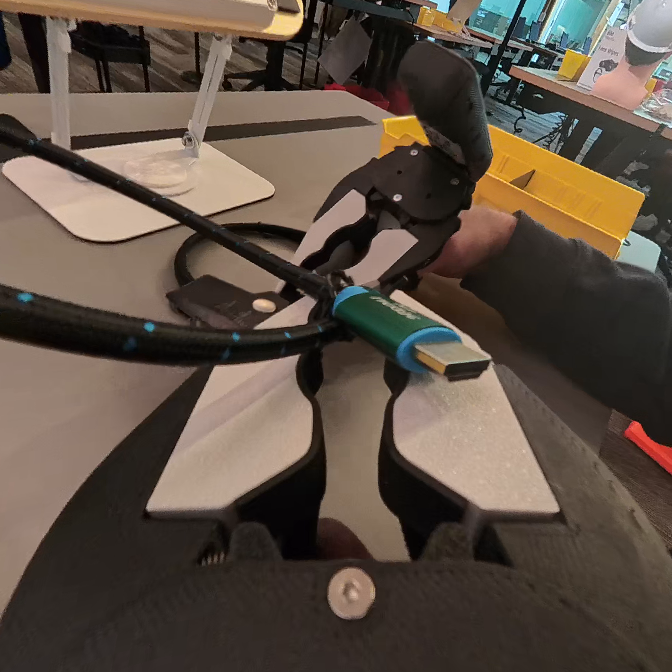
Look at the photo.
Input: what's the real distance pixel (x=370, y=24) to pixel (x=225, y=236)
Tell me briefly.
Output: Close to 407.5 cm.
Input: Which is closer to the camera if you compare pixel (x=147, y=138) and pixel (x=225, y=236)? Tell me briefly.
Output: Pixel (x=225, y=236) is closest.
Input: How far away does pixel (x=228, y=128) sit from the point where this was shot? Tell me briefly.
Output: 58.1 cm or so.
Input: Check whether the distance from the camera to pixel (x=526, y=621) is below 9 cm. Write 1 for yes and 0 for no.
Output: 1
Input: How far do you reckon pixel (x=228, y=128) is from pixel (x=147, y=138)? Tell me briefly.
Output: Approximately 13.4 cm.
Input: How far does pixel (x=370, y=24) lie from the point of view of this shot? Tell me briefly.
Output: Looks like 321.7 cm.
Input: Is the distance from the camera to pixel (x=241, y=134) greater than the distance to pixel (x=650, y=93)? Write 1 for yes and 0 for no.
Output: 0
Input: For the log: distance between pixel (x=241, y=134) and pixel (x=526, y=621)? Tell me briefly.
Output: Approximately 64.9 cm.
